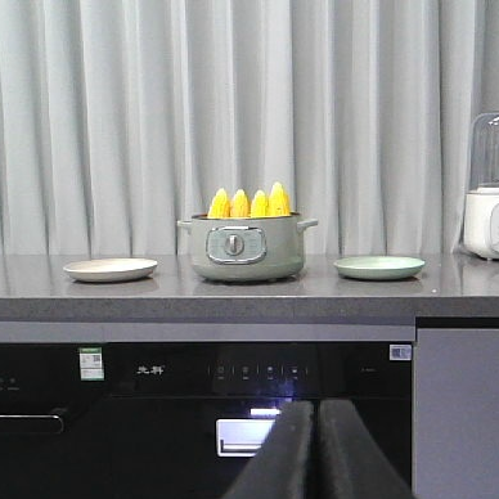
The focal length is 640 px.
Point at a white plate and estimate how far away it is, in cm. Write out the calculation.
Pixel: (121, 269)
Edges: (64, 270), (153, 270)
Apparent size = 153 - 64 = 89 px
True size: about 18.3 cm
Depth = focal length * true size / apparent size = 640 * 18.3 / 89 = 131.6 cm
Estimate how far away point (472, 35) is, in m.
1.669
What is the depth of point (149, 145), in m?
1.761
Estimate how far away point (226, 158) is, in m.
1.756
